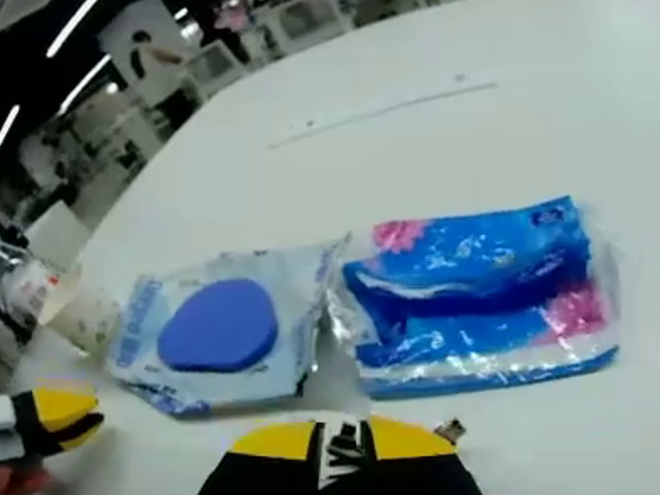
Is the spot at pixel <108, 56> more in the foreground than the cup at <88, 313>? No.
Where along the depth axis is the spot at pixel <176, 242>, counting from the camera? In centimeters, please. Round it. Close to 39 centimeters.
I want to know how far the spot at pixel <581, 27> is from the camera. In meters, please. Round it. Around 0.35 meters.
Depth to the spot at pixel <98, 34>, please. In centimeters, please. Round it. The spot at pixel <98, 34> sits about 334 centimeters away.
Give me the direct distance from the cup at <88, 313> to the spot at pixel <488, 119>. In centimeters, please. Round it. roughly 39 centimeters
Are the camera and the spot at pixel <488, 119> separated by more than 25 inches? No.
